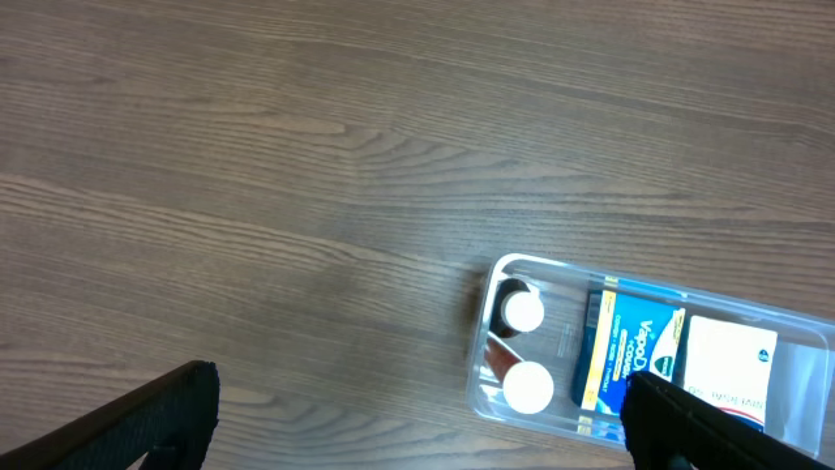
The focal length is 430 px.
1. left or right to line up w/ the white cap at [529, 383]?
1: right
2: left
1: right
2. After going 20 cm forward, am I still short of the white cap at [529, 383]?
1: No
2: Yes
1: No
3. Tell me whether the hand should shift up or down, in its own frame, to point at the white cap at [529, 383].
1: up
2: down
2: down
